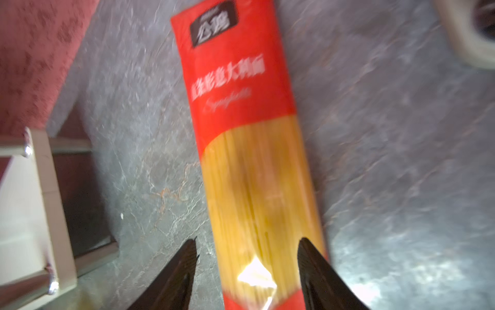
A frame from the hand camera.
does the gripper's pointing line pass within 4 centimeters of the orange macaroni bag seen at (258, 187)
Yes.
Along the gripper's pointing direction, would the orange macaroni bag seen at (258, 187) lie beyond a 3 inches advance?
No.
